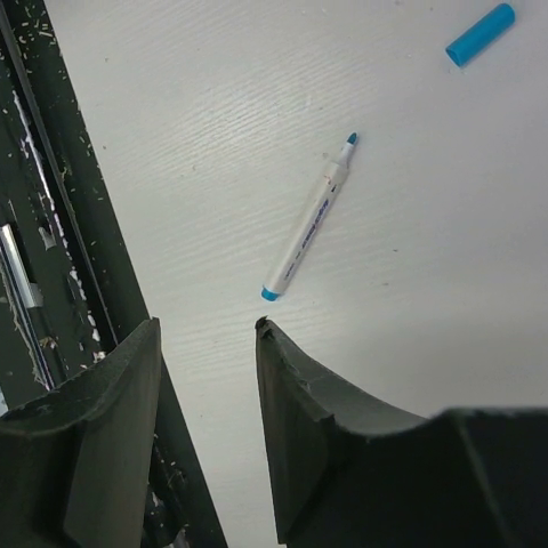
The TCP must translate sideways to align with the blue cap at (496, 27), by 5.7 inches to the right.
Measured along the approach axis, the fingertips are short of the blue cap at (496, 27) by 6.1 inches.
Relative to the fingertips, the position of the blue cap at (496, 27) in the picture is higher.
